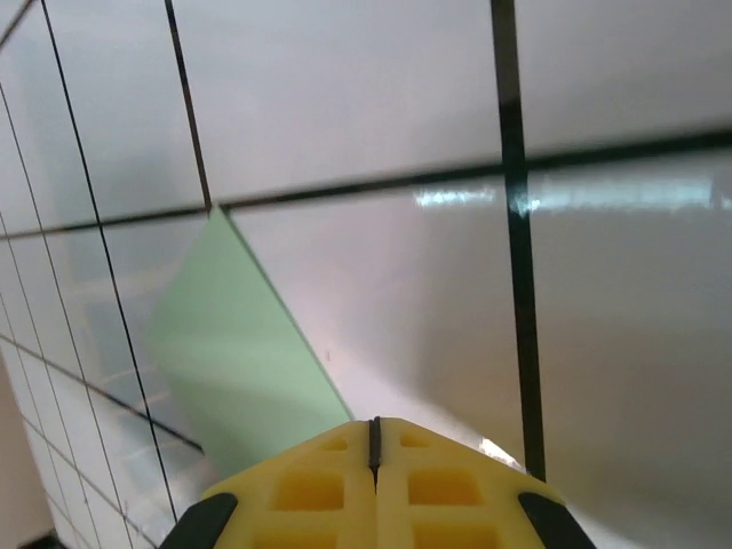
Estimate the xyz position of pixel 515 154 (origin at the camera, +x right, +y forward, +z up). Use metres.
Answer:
(0.025, 0.076, 0.021)

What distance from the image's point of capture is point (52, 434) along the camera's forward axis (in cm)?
42.2

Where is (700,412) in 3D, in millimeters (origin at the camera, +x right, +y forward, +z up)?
(50, 67, -20)

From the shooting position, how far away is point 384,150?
0.093 m

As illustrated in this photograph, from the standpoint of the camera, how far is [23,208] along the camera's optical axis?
0.954 feet

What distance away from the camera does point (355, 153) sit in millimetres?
98

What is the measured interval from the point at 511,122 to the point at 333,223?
48 millimetres

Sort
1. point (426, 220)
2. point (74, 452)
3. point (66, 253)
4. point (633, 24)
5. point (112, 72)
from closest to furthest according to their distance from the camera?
point (633, 24), point (426, 220), point (112, 72), point (66, 253), point (74, 452)

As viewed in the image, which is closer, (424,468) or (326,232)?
(424,468)

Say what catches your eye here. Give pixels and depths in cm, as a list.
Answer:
- paper (235, 343): 15.2 cm

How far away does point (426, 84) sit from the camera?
0.084 meters

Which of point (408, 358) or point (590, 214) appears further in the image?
point (408, 358)

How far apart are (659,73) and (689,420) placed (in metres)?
0.051

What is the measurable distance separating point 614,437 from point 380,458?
0.132 ft

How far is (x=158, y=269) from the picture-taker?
7.03 inches

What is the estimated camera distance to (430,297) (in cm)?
9.5

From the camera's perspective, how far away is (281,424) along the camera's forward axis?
146 millimetres

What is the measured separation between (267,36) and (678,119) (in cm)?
8.9
